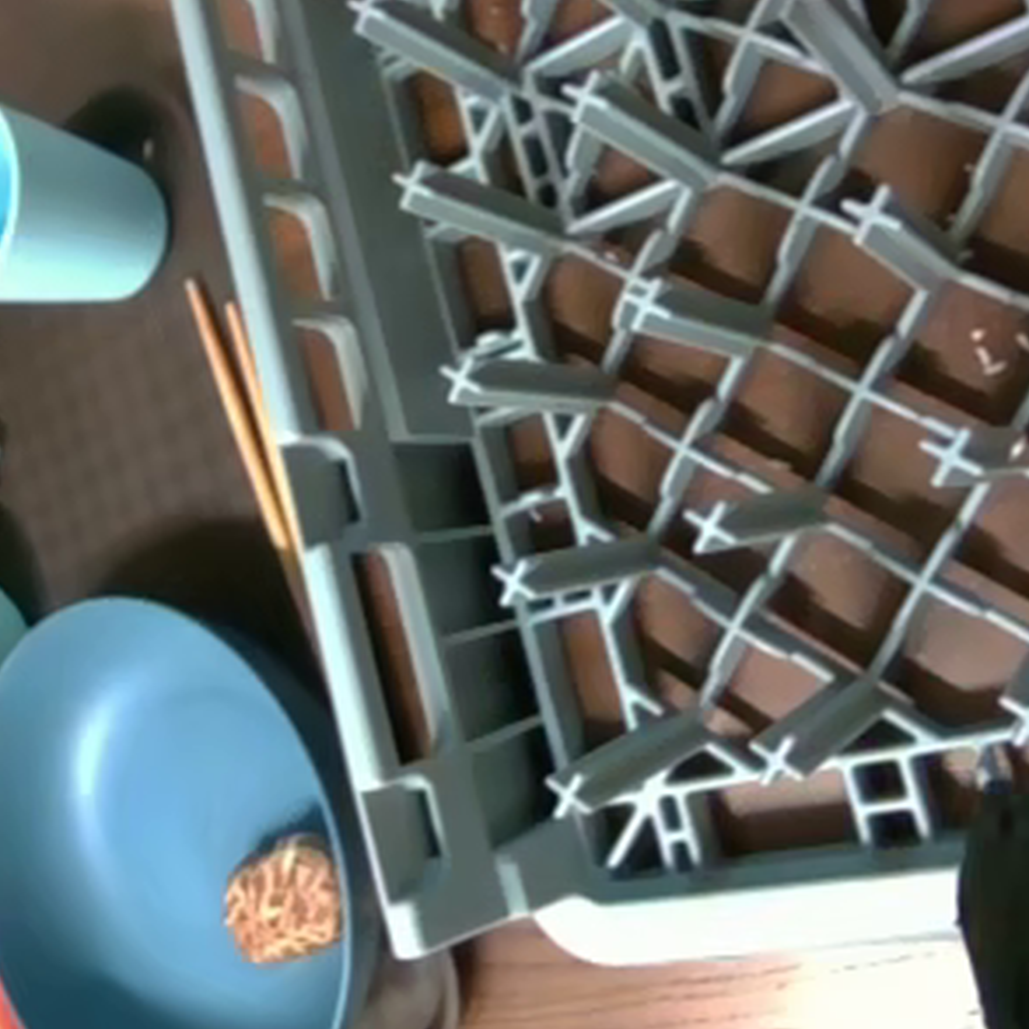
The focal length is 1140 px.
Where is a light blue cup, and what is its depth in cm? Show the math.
Location: (33, 222)
Endpoints: (29, 117), (29, 302)
Apparent size = 302 - 117 = 185 px
Physical size: about 6.8 cm
Depth = focal length * physical size / apparent size = 1140 * 6.8 / 185 = 41.9 cm
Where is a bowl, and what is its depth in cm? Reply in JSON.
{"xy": [148, 771], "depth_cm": 47.2}
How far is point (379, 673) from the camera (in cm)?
32.4
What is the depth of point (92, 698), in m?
0.469
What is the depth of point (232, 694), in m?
0.445
